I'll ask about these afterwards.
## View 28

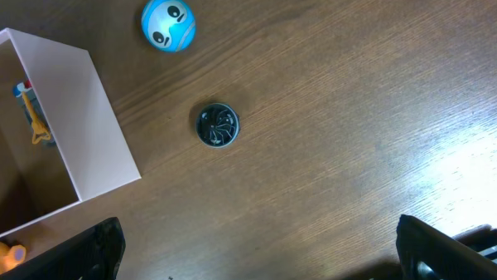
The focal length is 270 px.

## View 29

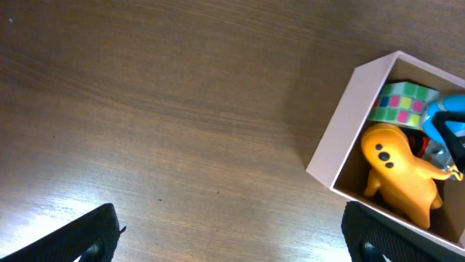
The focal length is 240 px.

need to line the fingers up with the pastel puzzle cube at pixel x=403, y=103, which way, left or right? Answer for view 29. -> Right.
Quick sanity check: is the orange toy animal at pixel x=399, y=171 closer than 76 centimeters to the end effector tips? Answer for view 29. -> Yes.
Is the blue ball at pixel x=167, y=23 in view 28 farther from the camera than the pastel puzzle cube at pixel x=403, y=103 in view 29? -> No.
